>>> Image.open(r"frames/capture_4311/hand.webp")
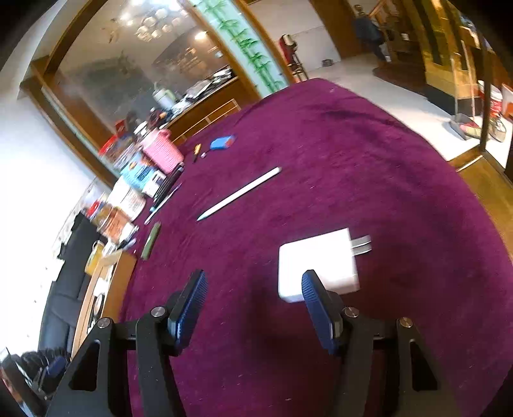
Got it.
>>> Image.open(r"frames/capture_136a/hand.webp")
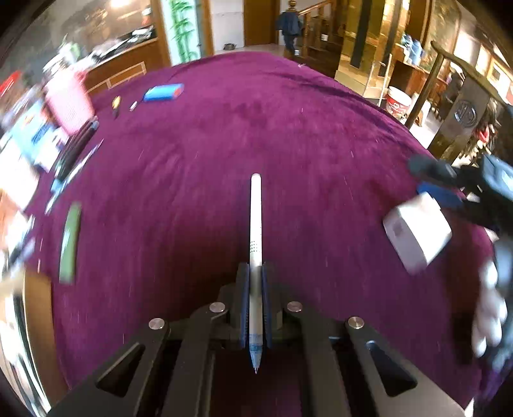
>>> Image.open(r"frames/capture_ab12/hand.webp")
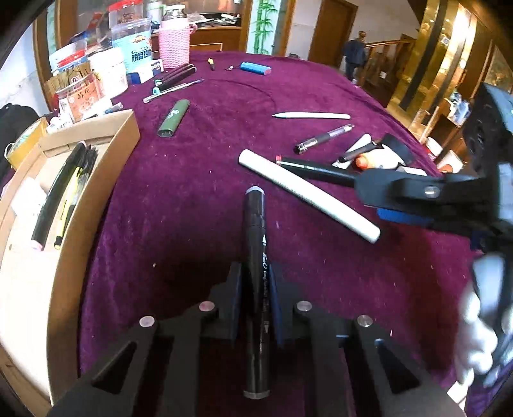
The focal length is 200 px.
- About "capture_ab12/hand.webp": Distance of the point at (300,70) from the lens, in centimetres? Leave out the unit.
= 43.8
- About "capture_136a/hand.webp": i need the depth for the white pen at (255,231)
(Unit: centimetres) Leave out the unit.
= 13.1
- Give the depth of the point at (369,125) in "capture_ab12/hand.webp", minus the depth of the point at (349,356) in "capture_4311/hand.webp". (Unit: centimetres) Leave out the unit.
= 24.3
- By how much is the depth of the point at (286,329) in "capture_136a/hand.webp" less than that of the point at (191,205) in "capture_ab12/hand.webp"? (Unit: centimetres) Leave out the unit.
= 9.0
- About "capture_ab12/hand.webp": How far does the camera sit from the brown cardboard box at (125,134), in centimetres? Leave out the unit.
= 15.0
